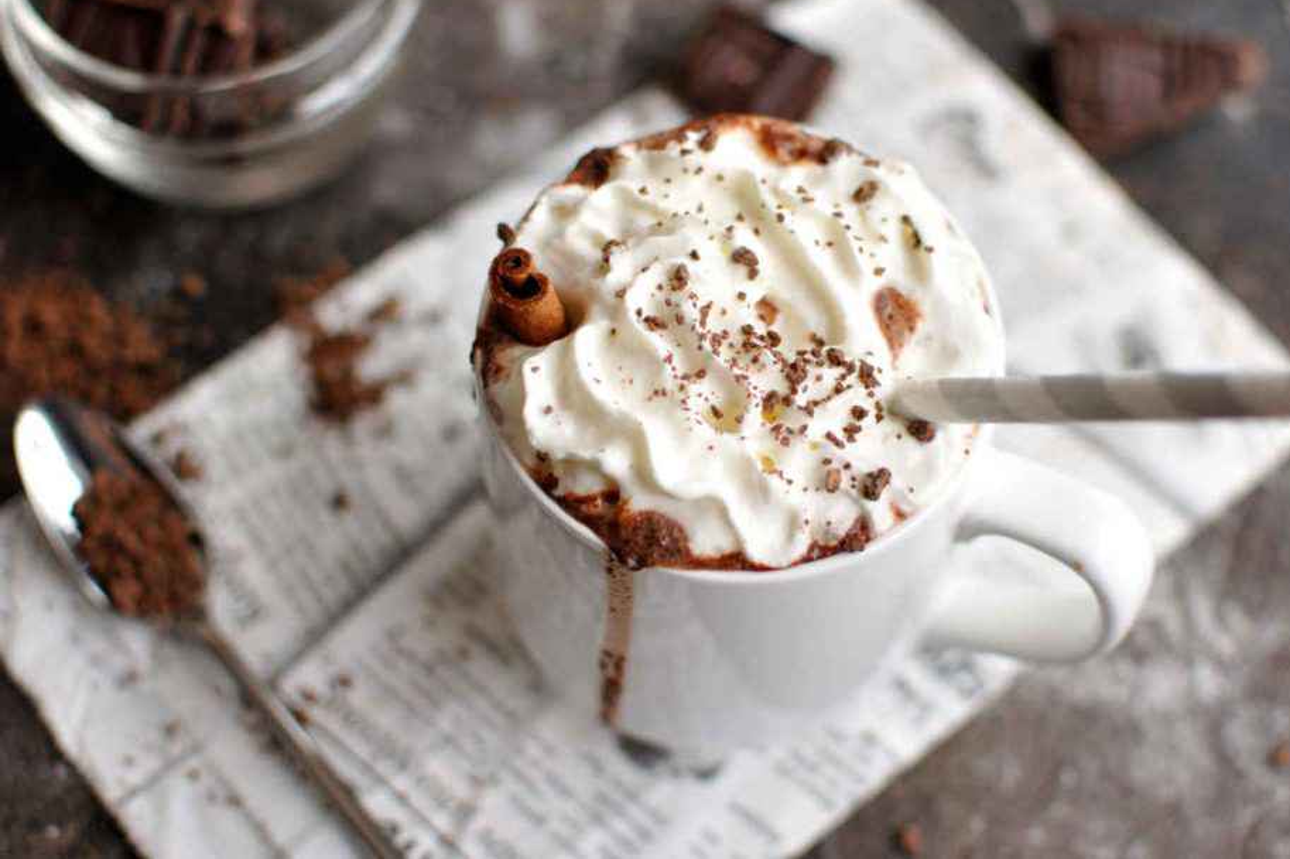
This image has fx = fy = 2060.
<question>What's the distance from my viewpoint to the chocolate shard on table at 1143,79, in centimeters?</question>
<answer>approx. 47.0 cm</answer>
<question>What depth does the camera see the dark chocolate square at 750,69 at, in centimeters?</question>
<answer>approx. 45.6 cm</answer>
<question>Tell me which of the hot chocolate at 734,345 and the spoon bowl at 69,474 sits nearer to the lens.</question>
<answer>the hot chocolate</answer>
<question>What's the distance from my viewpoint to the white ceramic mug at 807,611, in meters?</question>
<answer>approx. 0.330 m</answer>
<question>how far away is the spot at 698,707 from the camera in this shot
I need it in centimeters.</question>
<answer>approx. 36.0 cm</answer>
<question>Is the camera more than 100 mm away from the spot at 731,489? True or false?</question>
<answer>true</answer>
